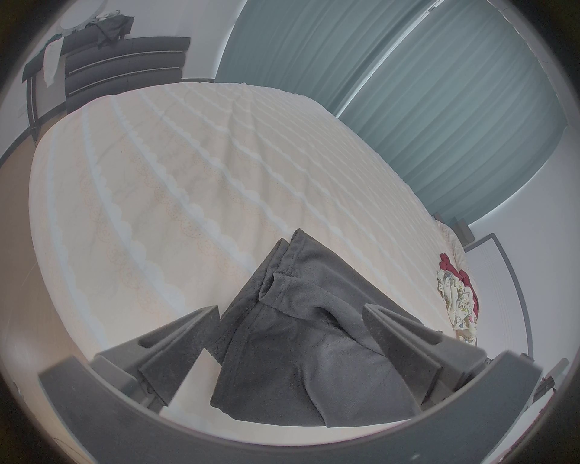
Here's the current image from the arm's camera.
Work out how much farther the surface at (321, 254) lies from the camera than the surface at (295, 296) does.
5.1 cm
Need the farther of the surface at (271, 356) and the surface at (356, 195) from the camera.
the surface at (356, 195)
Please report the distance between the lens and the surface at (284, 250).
19.3 cm
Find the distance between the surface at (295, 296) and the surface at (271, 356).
6.7 cm
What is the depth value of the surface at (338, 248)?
25.3 cm
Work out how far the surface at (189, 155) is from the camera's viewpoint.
19.8 cm
